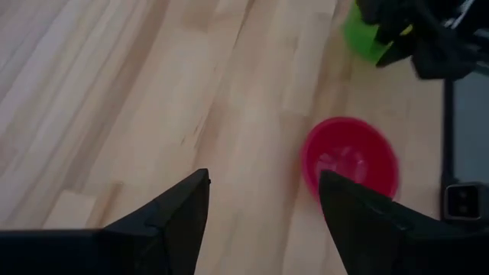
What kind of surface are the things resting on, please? A light wooden surface
How do I reposition the tool tip sideways and up or down so it's aimed at the spot seen at [363, 34] in centimeters? Translate 15.8 cm to the right and 7.8 cm up.
Distance from the jaw tips to the spot seen at [363, 34] along the approach axis in centimeters? Around 29.1 cm forward.
quick check: the red bowl seen at [351, 156] left or right of the tool tip Confirmed: right.
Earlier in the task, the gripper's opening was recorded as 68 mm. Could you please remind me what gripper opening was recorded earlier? The gripper opening was recorded as 68 mm.
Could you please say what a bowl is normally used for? Holding food or small items
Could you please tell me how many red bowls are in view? One
Robot, how far forward along the gripper's axis is the red bowl seen at [351, 156] from your fingertips in centimeters? 20.3 cm more.
